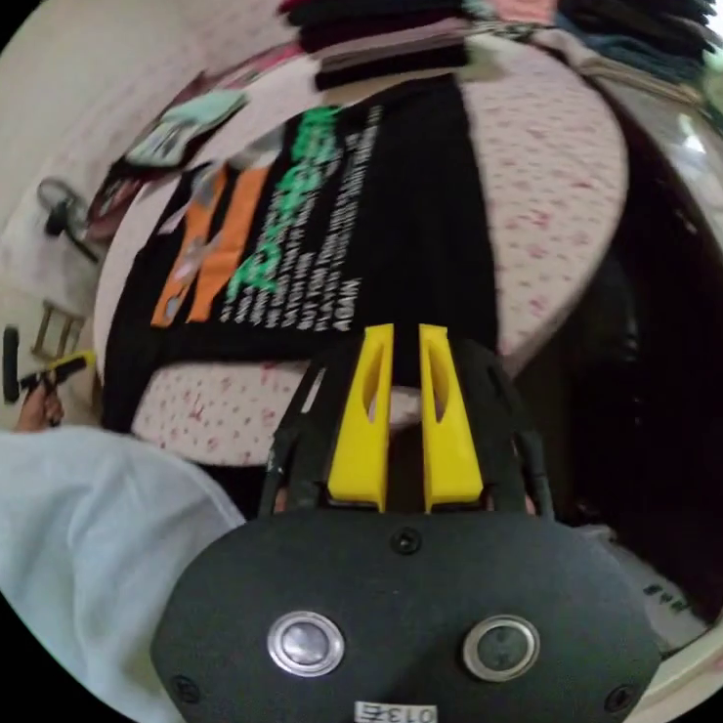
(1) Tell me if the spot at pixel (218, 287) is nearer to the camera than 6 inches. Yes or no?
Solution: no
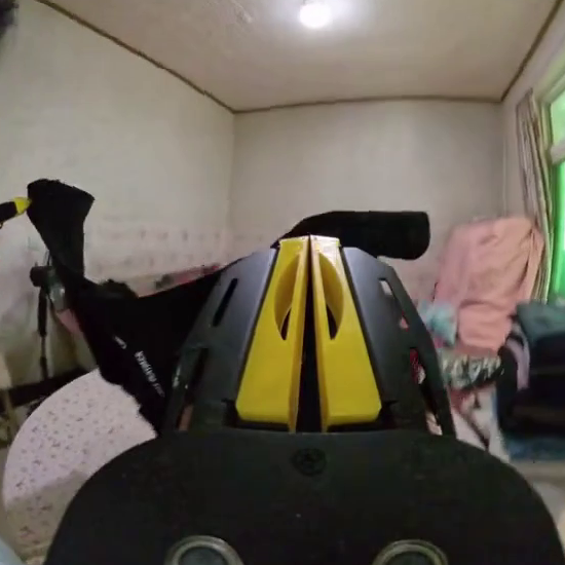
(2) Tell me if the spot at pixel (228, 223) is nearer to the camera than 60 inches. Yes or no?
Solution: no
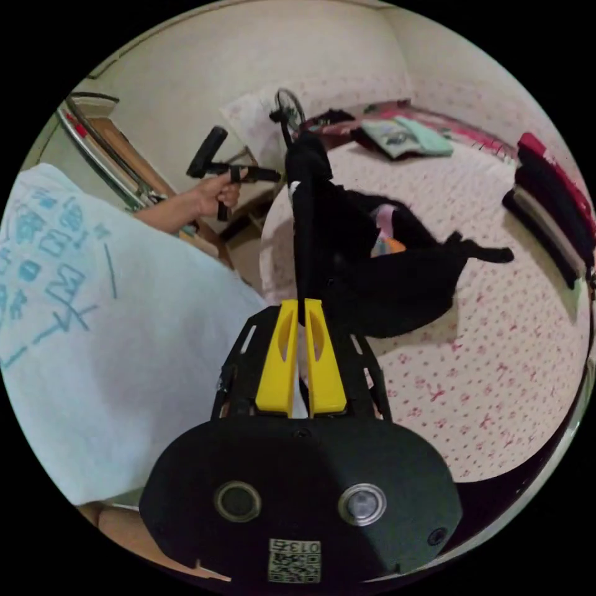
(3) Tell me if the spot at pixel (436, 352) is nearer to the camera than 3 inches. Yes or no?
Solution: no
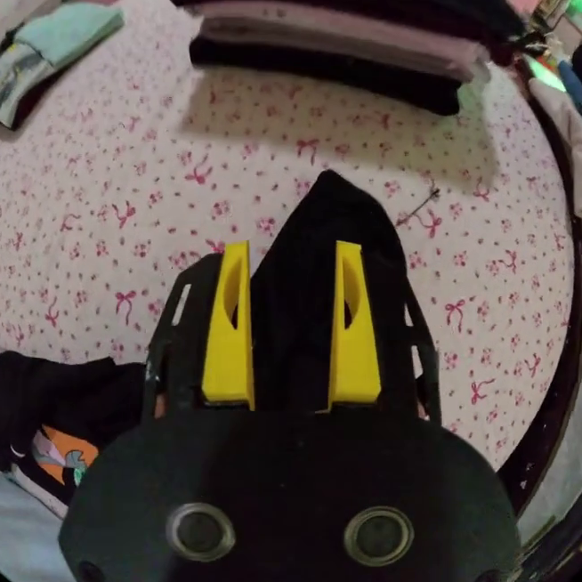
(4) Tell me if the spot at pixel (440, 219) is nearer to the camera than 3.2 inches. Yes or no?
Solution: no
